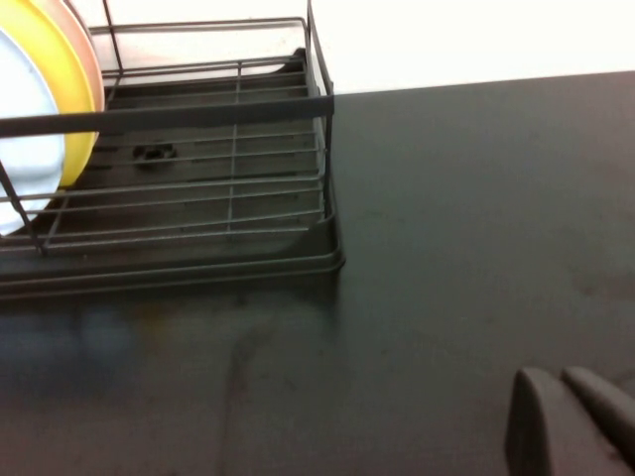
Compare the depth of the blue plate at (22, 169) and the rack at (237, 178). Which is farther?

rack

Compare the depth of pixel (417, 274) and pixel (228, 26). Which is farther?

pixel (228, 26)

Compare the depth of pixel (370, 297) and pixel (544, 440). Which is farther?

pixel (370, 297)

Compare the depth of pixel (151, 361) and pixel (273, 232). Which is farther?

pixel (273, 232)

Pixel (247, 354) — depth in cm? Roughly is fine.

37

